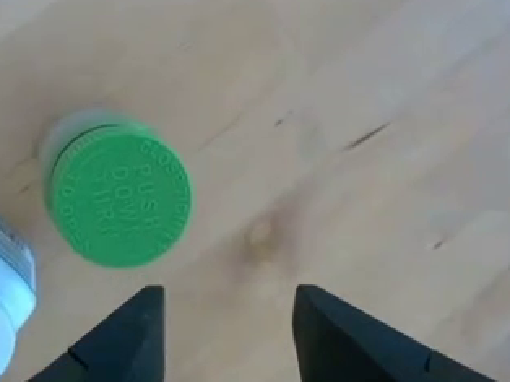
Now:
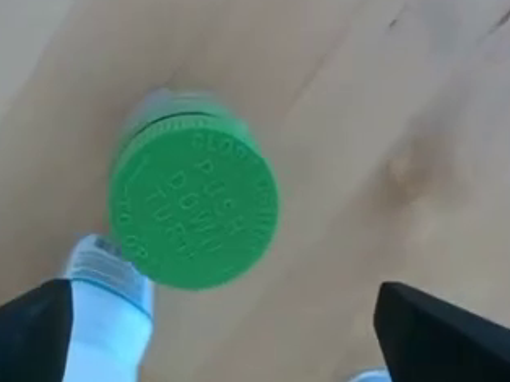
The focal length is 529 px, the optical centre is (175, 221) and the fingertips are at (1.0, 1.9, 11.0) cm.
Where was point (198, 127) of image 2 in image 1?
[149, 137]
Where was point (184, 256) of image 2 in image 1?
[106, 235]
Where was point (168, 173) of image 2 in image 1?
[115, 165]
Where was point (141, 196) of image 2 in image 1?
[88, 177]
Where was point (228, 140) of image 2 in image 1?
[167, 154]
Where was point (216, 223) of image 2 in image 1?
[139, 216]
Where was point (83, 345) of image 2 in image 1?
out of view
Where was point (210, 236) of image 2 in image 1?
[131, 225]
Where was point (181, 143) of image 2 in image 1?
[132, 145]
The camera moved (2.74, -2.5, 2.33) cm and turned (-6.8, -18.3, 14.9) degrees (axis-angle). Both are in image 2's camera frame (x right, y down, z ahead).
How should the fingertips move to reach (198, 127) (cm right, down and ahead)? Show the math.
Match in image 1: (149, 137)
Lens distortion: small
Without the rotation = (149, 137) rotated by (6.8, 18.3, -14.9) degrees = (290, 55)
Shift in x = 290 - 198 = 92 px
Pixels from centre = 290 - 175 = 115 px
Depth = (focal length * move right - pixels from centre * move ahead) / shift = (529 * 2.74 - 115 * 2.33) / 92 = (1449.46 - 267.95) / 92 = 1181.51 / 92 = 12.8 cm
Right of the camera = (x - centre x) * depth / focal length = (198 - 175) * 12.8 / 529 = 0.6 cm
Down from the camera = (y - centre y) * depth / focal length = (127 - 221) * 12.8 / 529 = -2.3 cm
From the fingertips = (right, down, depth) - fingertips = (0.6, -2.3, 12.8) - (1.0, 1.9, 11.0) = (-0.4, -4.2, 1.8) cm
Between the fingers? no
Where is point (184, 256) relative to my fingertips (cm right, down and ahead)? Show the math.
Match in image 1: (106, 235)
Lens distortion: small
Without the rotation = (106, 235) rotated by (6.8, 18.3, -14.9) degrees = (273, 167)
Shift in x = 273 - 184 = 89 px
Pixels from centre = 273 - 175 = 98 px
Depth = (focal length * move right - pixels from centre * move ahead) / shift = (529 * 2.74 - 98 * 2.33) / 89 = (1449.46 - 228.34) / 89 = 1221.12 / 89 = 13.7 cm
Right of the camera = (x - centre x) * depth / focal length = (184 - 175) * 13.7 / 529 = 0.2 cm
Down from the camera = (y - centre y) * depth / focal length = (256 - 221) * 13.7 / 529 = 0.9 cm
From the fingertips = (right, down, depth) - fingertips = (0.2, 0.9, 13.7) - (1.0, 1.9, 11.0) = (-0.8, -1.0, 2.7) cm
Between the fingers? no
